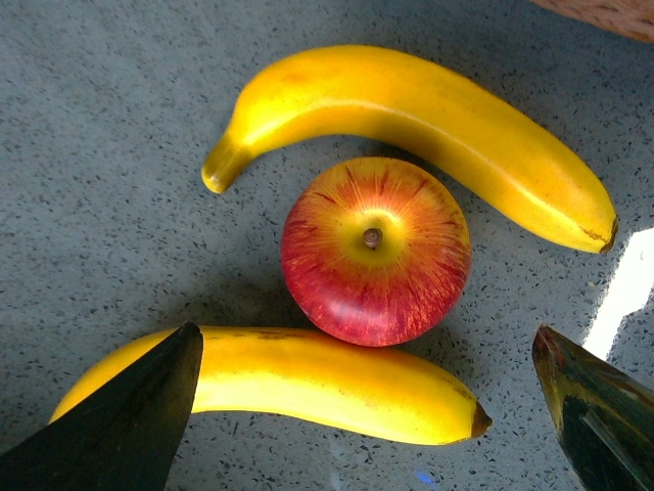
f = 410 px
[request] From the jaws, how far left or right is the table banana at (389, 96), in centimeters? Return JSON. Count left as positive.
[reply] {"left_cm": -2.0}
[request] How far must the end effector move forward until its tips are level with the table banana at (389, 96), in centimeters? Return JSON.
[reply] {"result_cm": 12.0}
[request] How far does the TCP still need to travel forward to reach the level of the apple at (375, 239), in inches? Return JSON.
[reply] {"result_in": 1.9}
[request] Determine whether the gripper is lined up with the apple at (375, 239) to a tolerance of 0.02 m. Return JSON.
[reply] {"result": true}
